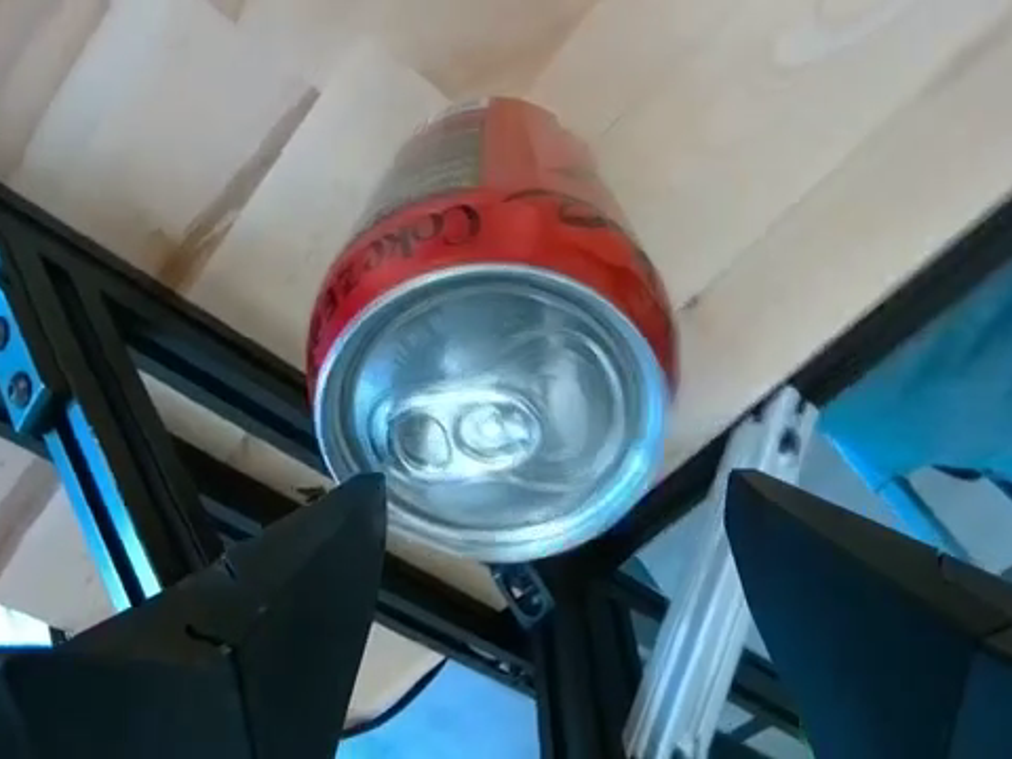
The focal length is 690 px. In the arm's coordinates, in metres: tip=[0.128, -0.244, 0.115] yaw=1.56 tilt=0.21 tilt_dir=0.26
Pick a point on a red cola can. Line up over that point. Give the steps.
Red cola can: at (492, 344)
Going straight down, the gripper lands at: (562, 500)
Offset right in the image ~ -0.011 m
Offset up in the image ~ 0.026 m
Image right, in the arm's axes = (cos(yaw), sin(yaw)) = (cos(1.56), sin(1.56)) = (0.011, 1.000)
Image up, in the arm's axes = (-sin(yaw), cos(yaw)) = (-1.000, 0.011)
Move = offset right * image right + offset up * image up = -0.011 * (0.011, 1.000) + 0.026 * (-1.000, 0.011) = (-0.026, -0.011) m
Goal = tip + move = (0.128, -0.244) + (-0.026, -0.011) = (0.102, -0.255) m
Distance to move = sqrt((-0.026)**2 + (-0.011)**2) = 0.028 m
Lined up before the move (within 0.02 m)? 0.028 >= 0.02, so no
